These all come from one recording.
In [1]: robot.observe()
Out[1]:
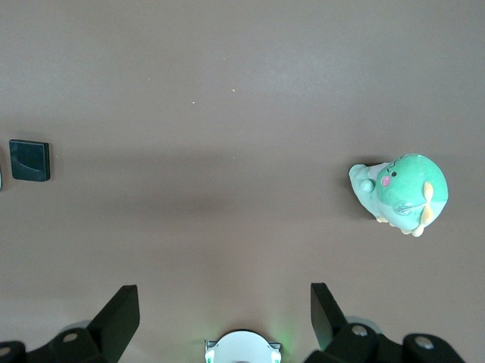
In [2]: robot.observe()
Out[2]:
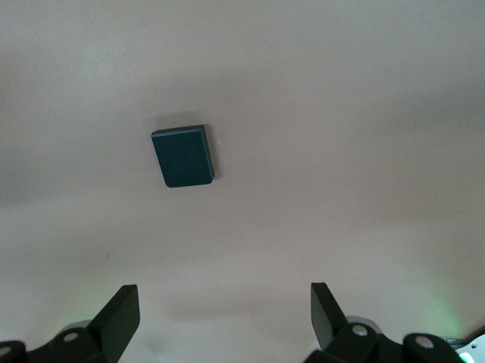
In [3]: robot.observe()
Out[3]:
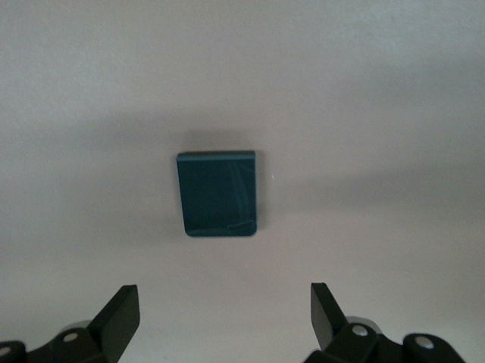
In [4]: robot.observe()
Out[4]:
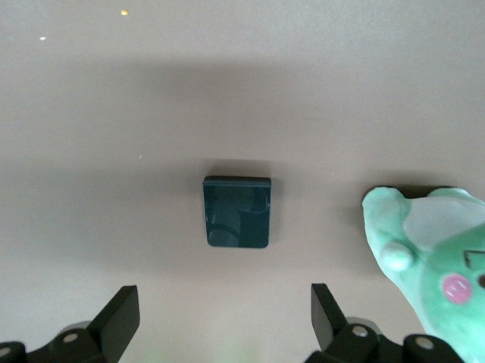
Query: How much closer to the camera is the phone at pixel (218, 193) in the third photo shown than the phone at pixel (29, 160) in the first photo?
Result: 33.5 centimeters.
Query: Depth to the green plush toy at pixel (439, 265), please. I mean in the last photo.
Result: Approximately 18.9 centimeters.
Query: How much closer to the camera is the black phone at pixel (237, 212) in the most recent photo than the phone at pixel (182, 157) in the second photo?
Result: 8.5 centimeters.
